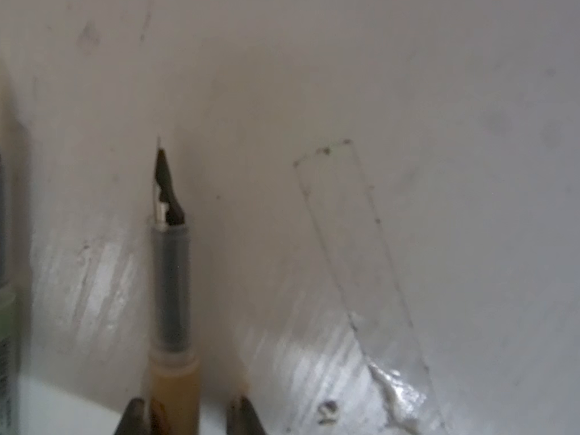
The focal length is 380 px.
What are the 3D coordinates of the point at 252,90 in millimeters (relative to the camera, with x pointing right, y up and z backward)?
(-8, 23, -74)

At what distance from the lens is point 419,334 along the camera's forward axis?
0.314 feet

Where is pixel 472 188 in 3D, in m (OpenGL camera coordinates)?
(0.034, 0.006, -0.086)

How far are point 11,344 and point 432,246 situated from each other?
3.86 inches

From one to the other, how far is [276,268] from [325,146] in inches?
1.06

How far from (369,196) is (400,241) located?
0.038 ft

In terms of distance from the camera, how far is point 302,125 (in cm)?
7.8

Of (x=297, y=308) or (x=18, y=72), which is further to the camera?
(x=297, y=308)

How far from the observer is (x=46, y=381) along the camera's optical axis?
88mm

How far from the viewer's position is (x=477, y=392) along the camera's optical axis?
0.102 meters

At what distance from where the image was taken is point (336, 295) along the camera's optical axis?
0.090 metres

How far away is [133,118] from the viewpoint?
0.237 feet

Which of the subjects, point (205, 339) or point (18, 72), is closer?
point (18, 72)

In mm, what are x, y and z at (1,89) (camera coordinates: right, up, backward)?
(-59, 25, -66)

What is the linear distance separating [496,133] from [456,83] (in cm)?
1.2

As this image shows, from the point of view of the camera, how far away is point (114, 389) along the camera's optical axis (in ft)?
0.299

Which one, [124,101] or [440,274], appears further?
[440,274]

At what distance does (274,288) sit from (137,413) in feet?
0.133

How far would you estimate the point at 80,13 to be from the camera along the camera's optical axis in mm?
65

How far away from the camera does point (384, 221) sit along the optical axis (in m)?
0.086

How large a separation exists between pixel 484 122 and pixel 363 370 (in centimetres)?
5.6
